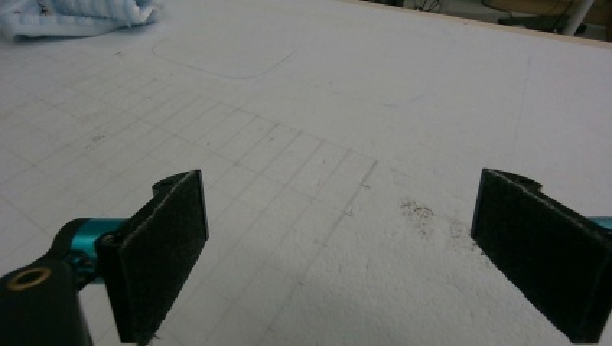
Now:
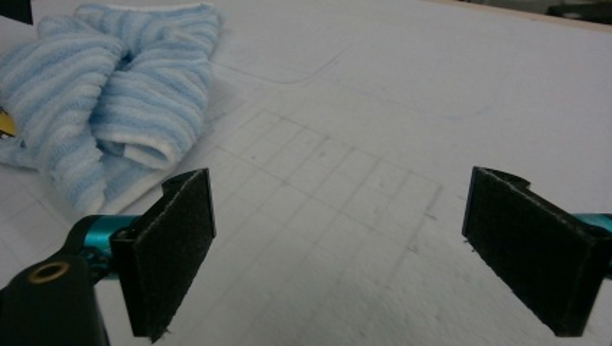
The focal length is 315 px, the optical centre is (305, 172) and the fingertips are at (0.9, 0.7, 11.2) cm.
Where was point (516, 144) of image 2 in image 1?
[443, 126]
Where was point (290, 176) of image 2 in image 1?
[242, 158]
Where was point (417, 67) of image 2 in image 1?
[362, 63]
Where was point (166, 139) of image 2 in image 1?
[122, 130]
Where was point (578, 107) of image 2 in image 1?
[497, 95]
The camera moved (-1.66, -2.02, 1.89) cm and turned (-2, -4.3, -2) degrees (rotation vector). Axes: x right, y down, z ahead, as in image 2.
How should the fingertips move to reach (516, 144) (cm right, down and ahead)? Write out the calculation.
Match in image 1: (443, 126)
Lens distortion: small
With the camera's turn undone = (443, 126) rotated by (2, 4.3, 2) degrees = (475, 118)
Shift in x = 475 - 516 = -41 px
Pixels from centre = 475 - 305 = 170 px
Depth = (focal length × move right - pixels from centre × move ahead) / shift = (315 × (-1.66) - 170 × 1.89) / (-41) = (-522.9 - 321.3) / (-41) = -844.2 / (-41) = 20.6 cm
Right of the camera = (x - centre x) × depth / focal length = (516 - 305) × 20.6 / 315 = 13.8 cm
Down from the camera = (y - centre y) × depth / focal length = (144 - 172) × 20.6 / 315 = -1.8 cm
Offset = (right, down, depth) - fingertips = (13.8, -1.8, 20.6) - (0.9, 0.7, 11.2) = (12.9, -2.5, 9.4) cm
Between the fingers? no
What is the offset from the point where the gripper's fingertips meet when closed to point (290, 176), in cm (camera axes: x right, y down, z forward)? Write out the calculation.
Match in image 1: (242, 158)
Lens distortion: small
With the camera's turn undone = (242, 158) rotated by (2, 4.3, 2) degrees = (267, 145)
Shift in y = 145 - 176 = -31 px
Pixels from centre = 145 - 172 = -27 px
Depth = (focal length × move down - pixels from centre × move ahead) / shift = (315 × (-2.02) - (-27) × 1.89) / (-31) = (-636.3 - (-51.03)) / (-31) = -585.27 / (-31) = 18.9 cm
Right of the camera = (x - centre x) × depth / focal length = (290 - 305) × 18.9 / 315 = -0.9 cm
Down from the camera = (y - centre y) × depth / focal length = (176 - 172) × 18.9 / 315 = 0.2 cm
Offset = (right, down, depth) - fingertips = (-0.9, 0.2, 18.9) - (0.9, 0.7, 11.2) = (-1.8, -0.5, 7.7) cm
Between the fingers? no
